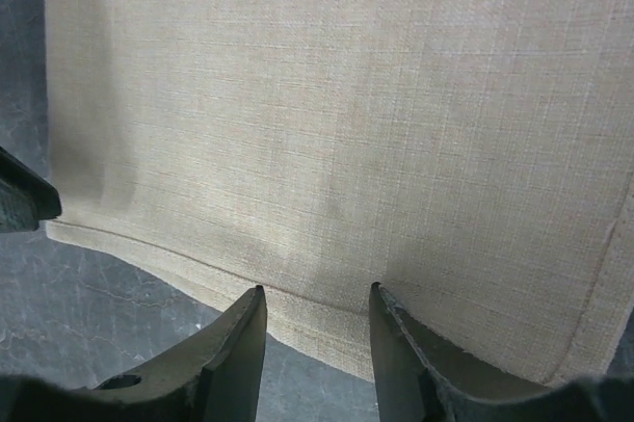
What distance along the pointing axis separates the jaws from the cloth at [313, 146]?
4.5 cm
